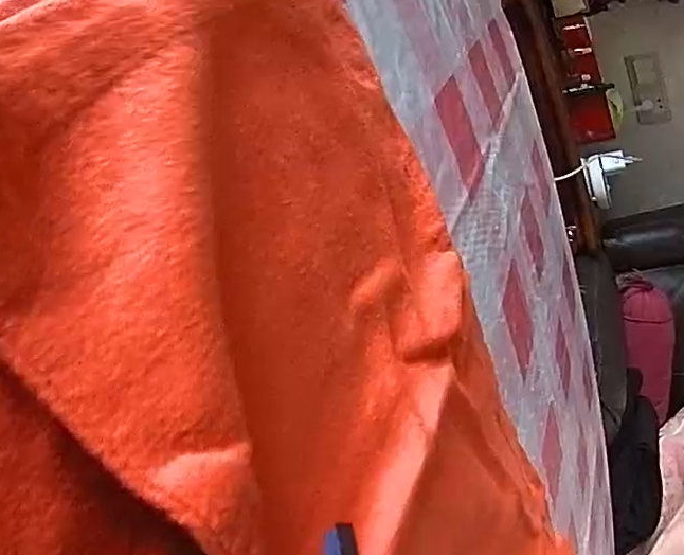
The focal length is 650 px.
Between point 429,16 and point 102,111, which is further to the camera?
point 429,16

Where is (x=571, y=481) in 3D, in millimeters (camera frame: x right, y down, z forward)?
(201, 169, 525)

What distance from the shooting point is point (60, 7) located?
108 millimetres

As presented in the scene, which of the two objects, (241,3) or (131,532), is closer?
(131,532)

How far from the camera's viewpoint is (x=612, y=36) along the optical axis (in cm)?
142.6

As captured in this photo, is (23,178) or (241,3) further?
(241,3)

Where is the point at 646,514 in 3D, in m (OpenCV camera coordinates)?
(0.542, 0.391, 1.012)

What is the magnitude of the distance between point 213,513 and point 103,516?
18mm

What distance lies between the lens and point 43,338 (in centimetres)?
8.9

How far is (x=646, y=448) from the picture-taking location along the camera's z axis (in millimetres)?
1045

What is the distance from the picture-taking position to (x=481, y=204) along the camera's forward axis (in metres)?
0.358

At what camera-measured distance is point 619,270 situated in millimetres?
1379

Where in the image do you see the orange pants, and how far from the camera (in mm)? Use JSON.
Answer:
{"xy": [104, 324], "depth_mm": 97}

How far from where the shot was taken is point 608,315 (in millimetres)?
1123

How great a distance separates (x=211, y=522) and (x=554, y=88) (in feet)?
3.886

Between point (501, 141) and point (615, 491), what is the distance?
79.7 centimetres

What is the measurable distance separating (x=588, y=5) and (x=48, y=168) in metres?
1.439

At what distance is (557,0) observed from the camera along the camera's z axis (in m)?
1.268
